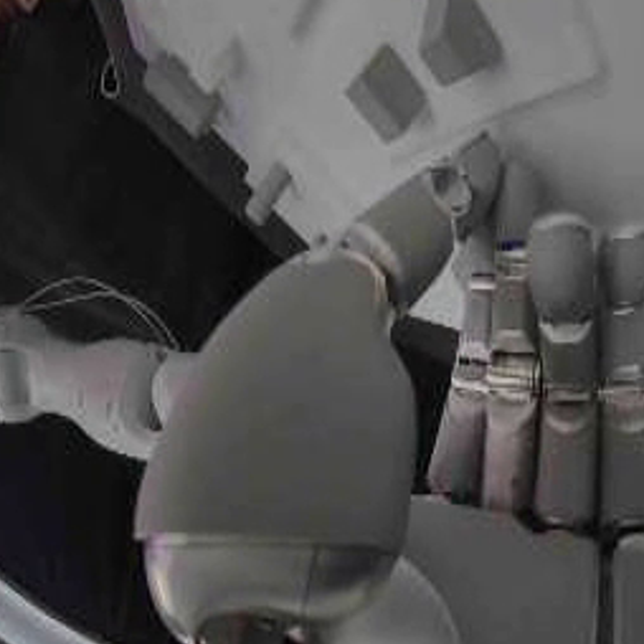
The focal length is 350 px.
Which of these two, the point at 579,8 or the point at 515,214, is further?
the point at 515,214

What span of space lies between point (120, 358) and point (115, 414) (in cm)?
6.0

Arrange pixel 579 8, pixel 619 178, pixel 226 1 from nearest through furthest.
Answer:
pixel 579 8
pixel 619 178
pixel 226 1

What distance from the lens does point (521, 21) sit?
2.38 inches

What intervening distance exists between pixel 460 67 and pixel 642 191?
68 mm

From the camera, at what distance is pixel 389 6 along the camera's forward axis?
0.087 m

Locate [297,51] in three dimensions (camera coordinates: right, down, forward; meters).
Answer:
(-0.016, -0.097, 0.142)

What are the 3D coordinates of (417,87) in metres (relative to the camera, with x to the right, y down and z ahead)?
(0.028, -0.061, 0.100)

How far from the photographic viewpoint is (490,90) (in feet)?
0.270

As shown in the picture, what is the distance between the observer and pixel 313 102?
0.166 meters

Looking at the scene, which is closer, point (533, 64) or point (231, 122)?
point (533, 64)

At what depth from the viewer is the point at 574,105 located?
0.072m

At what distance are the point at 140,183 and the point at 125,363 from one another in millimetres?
413

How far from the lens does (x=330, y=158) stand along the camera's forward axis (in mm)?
202

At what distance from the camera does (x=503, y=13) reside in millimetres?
63

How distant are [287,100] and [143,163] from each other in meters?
0.655

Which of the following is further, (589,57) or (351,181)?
(351,181)

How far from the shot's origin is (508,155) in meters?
0.104

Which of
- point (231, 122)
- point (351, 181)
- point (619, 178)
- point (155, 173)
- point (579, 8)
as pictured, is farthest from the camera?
point (155, 173)

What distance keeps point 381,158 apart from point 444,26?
0.338 ft

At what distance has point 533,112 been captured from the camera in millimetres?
84

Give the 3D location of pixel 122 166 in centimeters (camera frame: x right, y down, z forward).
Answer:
(-45.1, -26.0, 69.5)

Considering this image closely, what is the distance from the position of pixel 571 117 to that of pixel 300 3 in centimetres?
10.1
